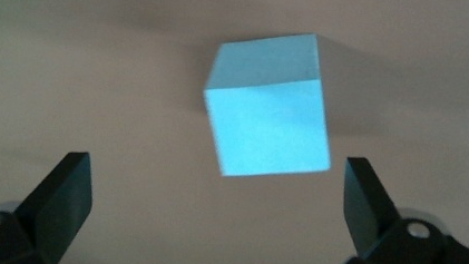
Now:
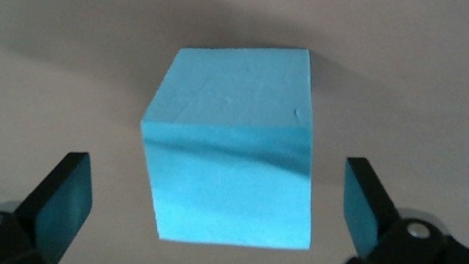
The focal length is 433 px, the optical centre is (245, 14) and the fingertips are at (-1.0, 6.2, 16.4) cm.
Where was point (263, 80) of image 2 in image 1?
[284, 57]
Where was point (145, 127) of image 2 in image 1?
[208, 93]
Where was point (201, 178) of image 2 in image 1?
[250, 127]
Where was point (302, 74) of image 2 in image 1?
[311, 49]
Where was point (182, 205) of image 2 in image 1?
[238, 147]
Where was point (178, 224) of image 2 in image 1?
[237, 162]
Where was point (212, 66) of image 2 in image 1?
[247, 52]
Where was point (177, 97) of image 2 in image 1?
[227, 73]
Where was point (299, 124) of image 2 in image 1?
[312, 80]
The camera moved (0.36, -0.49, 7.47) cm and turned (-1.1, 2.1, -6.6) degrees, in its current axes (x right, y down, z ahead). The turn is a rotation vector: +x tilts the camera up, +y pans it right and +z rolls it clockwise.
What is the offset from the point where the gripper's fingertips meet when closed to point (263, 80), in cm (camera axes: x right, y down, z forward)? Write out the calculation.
Match in image 1: (284, 57)
Lens distortion: small
With the camera's turn undone = (284, 57) rotated by (1.1, -2.1, 6.6) degrees = (263, 52)
Parallax in y = 52 - 80 = -28 px
Pixels from centre = 52 - 14 = 38 px
Depth = (focal length * move down - pixels from centre * move ahead) / parallax = (433 * (-0.49) - 38 * 7.47) / (-28) = (-212.17 - 283.86) / (-28) = -496.03 / (-28) = 17.7 cm
Right of the camera = (x - centre x) * depth / focal length = (263 - 245) * 17.7 / 433 = 0.7 cm
Down from the camera = (y - centre y) * depth / focal length = (80 - 14) * 17.7 / 433 = 2.7 cm
Offset = (right, down, depth) - fingertips = (0.7, 2.7, 17.7) - (-1.0, 6.2, 16.4) = (1.7, -3.5, 1.3) cm
Between the fingers? no
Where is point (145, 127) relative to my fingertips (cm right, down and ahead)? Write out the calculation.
Match in image 1: (208, 93)
Lens distortion: small
With the camera's turn undone = (208, 93) rotated by (1.1, -2.1, 6.6) degrees = (184, 79)
Parallax in y = 79 - 127 = -48 px
Pixels from centre = 79 - 14 = 65 px
Depth = (focal length * move down - pixels from centre * move ahead) / parallax = (433 * (-0.49) - 65 * 7.47) / (-48) = (-212.17 - 485.55) / (-48) = -697.72 / (-48) = 14.5 cm
Right of the camera = (x - centre x) * depth / focal length = (145 - 245) * 14.5 / 433 = -3.3 cm
Down from the camera = (y - centre y) * depth / focal length = (127 - 14) * 14.5 / 433 = 3.8 cm
Offset = (right, down, depth) - fingertips = (-3.3, 3.8, 14.5) - (-1.0, 6.2, 16.4) = (-2.3, -2.4, -1.9) cm
Between the fingers? no
